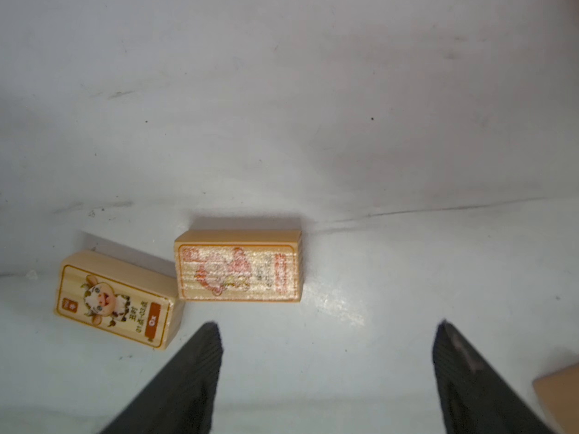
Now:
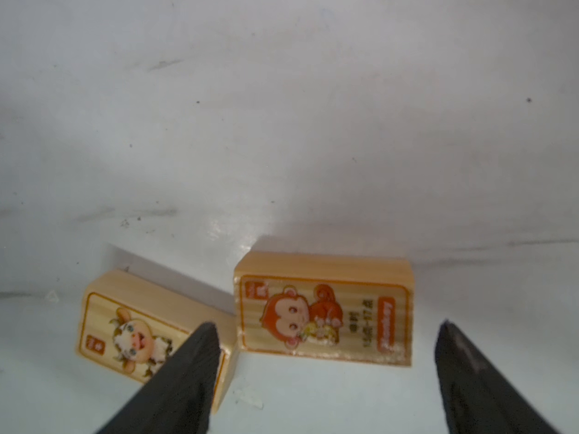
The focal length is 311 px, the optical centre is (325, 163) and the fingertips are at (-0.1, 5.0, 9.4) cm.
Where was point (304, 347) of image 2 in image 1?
[225, 294]
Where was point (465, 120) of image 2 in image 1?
[333, 132]
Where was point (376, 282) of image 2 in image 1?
[273, 244]
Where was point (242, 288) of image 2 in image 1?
[180, 254]
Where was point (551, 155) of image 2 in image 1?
[390, 154]
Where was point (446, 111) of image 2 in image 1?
[320, 126]
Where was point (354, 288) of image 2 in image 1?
[258, 248]
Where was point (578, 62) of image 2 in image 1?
[400, 94]
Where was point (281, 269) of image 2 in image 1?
[209, 239]
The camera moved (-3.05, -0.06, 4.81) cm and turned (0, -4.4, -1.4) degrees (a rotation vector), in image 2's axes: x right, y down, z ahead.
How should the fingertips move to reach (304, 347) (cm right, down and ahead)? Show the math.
In image 1: (225, 294)
Lens distortion: small
Without the rotation = (225, 294) rotated by (0, 4.4, 1.4) degrees = (248, 289)
Parallax in y = 289 - 347 = -58 px
Pixels from centre = 289 - 163 = 126 px
Depth = (focal length * move down - pixels from centre * move ahead) / parallax = (311 * (-0.06) - 126 * 4.81) / (-58) = (-18.66 - 606.06) / (-58) = -624.72 / (-58) = 10.8 cm
Right of the camera ≈ -0.7 cm
Down from the camera ≈ 6.0 cm
From the fingertips = (right, down, depth) - fingertips = (-0.7, 6.0, 10.8) - (-0.1, 5.0, 9.4) = (-0.6, 1.0, 1.4) cm
Would closing now pinch that exact spot? maybe
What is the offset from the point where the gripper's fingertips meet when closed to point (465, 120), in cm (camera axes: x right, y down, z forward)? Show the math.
In image 1: (333, 132)
Lens distortion: small
Without the rotation = (333, 132) rotated by (0, 4.4, 1.4) degrees = (358, 132)
Parallax in x = 358 - 465 = -107 px
Pixels from centre = 358 - 325 = 33 px
Depth = (focal length * move right - pixels from centre * move ahead) / parallax = (311 * (-3.05) - 33 * 4.81) / (-107) = (-948.55 - 158.73) / (-107) = -1107.28 / (-107) = 10.3 cm
Right of the camera = (x - centre x) * depth / focal length = (465 - 325) * 10.3 / 311 = 4.6 cm
Down from the camera = (y - centre y) * depth / focal length = (120 - 163) * 10.3 / 311 = -1.4 cm
From the fingertips = (right, down, depth) - fingertips = (4.6, -1.4, 10.3) - (-0.1, 5.0, 9.4) = (4.7, -6.4, 0.9) cm
Would closing now pinch that exact spot? no
